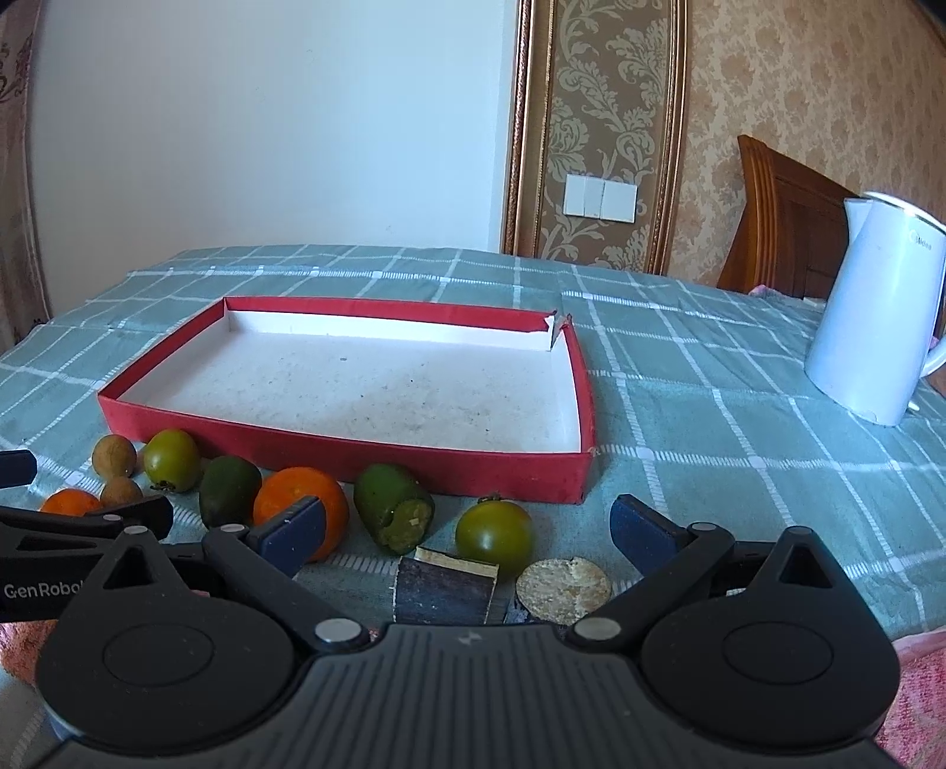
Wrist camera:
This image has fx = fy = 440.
Operator: Distance of the cut green fruit near (394,506) relative to the wooden headboard near (787,224)?
Robot: 1.234 m.
Operator: Distance of the green tomato near (494,530) relative to the shallow red box near (355,456)?
Robot: 0.079 m.
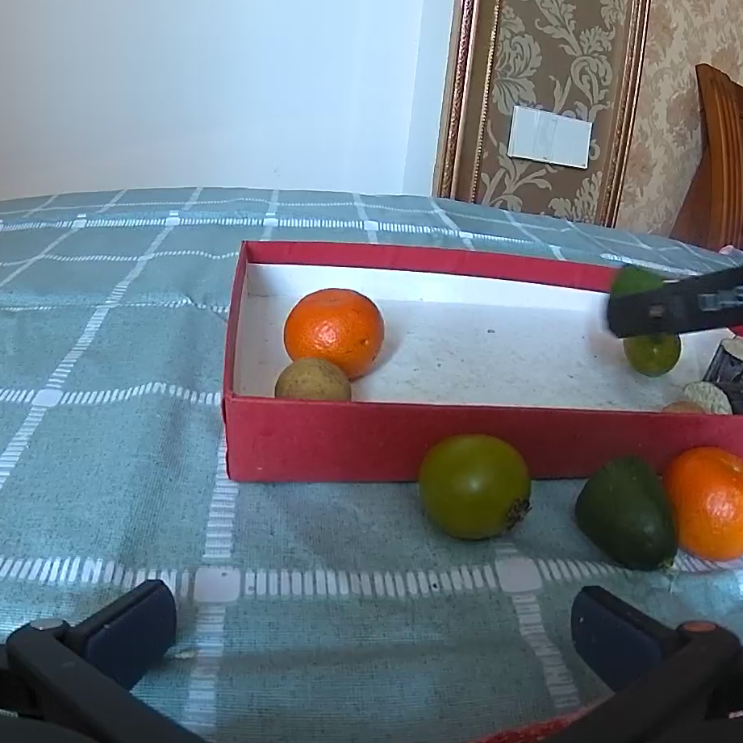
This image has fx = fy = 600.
Operator: Distance of the avocado near (626,511) relative to the green tomato-like fruit near (473,486)?
Robot: 0.051 m.
